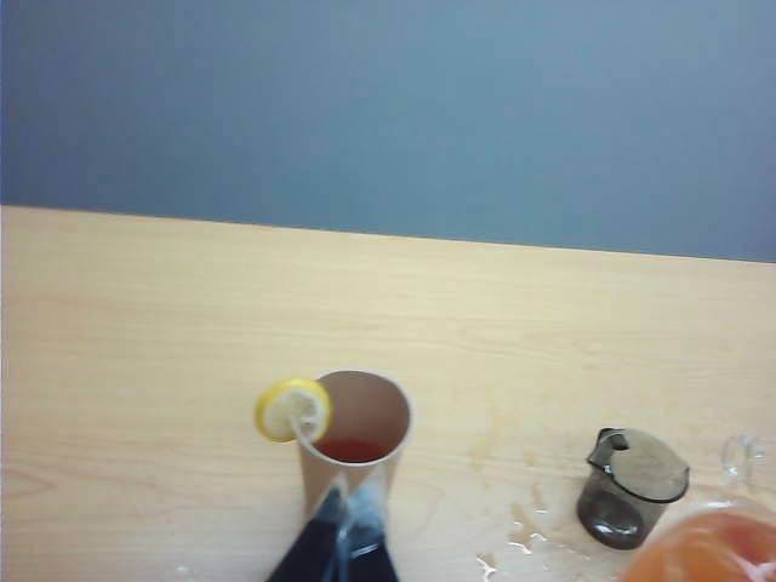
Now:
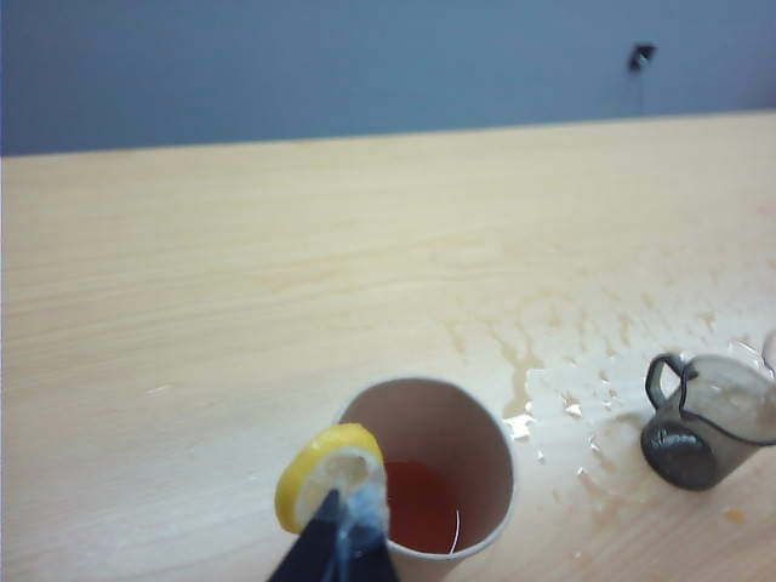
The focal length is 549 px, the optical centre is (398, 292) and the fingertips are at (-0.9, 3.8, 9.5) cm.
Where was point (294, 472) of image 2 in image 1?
[267, 393]
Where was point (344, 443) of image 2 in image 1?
[302, 387]
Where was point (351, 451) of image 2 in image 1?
[306, 394]
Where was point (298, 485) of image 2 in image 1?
[267, 401]
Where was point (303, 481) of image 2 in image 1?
[271, 400]
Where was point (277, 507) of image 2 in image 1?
[254, 413]
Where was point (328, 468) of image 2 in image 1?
[289, 399]
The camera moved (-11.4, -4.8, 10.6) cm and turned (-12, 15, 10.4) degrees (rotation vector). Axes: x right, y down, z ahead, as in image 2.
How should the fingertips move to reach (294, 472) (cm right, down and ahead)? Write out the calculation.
Same point in image 1: (267, 393)
Lens distortion: small
With the camera's turn undone = (267, 393) rotated by (12, -15, -10.4) degrees = (119, 318)
Disparity in x = 119 - 294 = -175 px
Pixels from centre = 119 - 398 = -279 px
Depth = (focal length × move right - pixels from centre × move ahead) / disparity = (549 × (-11.4) - (-279) × 10.6) / (-175) = (-6258.6 - (-2957.4)) / (-175) = -3301.2 / (-175) = 18.9 cm
Right of the camera = (x - centre x) × depth / focal length = (294 - 398) × 18.9 / 549 = -3.6 cm
Down from the camera = (y - centre y) × depth / focal length = (472 - 292) × 18.9 / 549 = 6.2 cm
Offset = (right, down, depth) - fingertips = (-3.6, 6.2, 18.9) - (-0.9, 3.8, 9.5) = (-2.7, 2.4, 9.4) cm
Is that point where the fingertips would close? no
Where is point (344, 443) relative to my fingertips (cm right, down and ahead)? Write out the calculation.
Same point in image 1: (302, 387)
Lens distortion: small
With the camera's turn undone = (302, 387) rotated by (12, -15, -10.4) degrees = (157, 304)
Disparity in x = 157 - 344 = -187 px
Pixels from centre = 157 - 398 = -241 px
Depth = (focal length × move right - pixels from centre × move ahead) / disparity = (549 × (-11.4) - (-241) × 10.6) / (-187) = (-6258.6 - (-2554.6)) / (-187) = -3704 / (-187) = 19.8 cm
Right of the camera = (x - centre x) × depth / focal length = (344 - 398) × 19.8 / 549 = -1.9 cm
Down from the camera = (y - centre y) × depth / focal length = (443 - 292) × 19.8 / 549 = 5.4 cm
Offset = (right, down, depth) - fingertips = (-1.9, 5.4, 19.8) - (-0.9, 3.8, 9.5) = (-1.0, 1.6, 10.3) cm
Is that point where the fingertips would close? no
